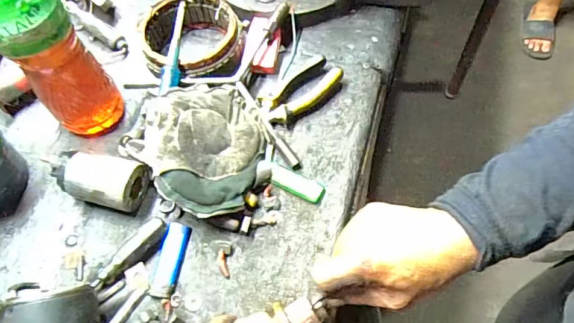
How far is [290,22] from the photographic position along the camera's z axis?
0.562 meters

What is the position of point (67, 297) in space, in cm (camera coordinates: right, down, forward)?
(-18.7, 11.6, 36.2)

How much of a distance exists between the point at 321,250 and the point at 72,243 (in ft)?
0.893

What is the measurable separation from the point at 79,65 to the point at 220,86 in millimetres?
151

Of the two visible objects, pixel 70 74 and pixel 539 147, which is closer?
pixel 539 147

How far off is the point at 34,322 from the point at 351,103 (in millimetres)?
398

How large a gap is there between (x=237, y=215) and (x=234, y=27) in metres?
0.230

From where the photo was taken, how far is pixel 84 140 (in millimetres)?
515

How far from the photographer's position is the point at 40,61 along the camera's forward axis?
41.8 centimetres

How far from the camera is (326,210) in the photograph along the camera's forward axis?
476mm

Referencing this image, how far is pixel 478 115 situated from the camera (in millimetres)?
1485

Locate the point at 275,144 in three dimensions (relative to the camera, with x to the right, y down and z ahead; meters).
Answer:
(-0.014, -0.019, 0.498)

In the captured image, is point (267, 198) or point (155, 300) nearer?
point (155, 300)

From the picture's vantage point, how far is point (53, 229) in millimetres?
471

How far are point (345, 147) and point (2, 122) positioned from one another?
0.424 m

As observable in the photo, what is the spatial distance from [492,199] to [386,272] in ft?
0.341

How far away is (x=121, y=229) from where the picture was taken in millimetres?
469

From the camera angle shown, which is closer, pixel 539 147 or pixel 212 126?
pixel 539 147

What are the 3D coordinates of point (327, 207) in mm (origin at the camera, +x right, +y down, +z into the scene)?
(46, 52, 477)

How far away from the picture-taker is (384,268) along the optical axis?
334 mm

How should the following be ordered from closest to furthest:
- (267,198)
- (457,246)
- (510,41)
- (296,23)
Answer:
(457,246) → (267,198) → (296,23) → (510,41)

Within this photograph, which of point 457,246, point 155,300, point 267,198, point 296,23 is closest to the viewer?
point 457,246

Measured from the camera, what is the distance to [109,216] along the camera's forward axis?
0.476 metres
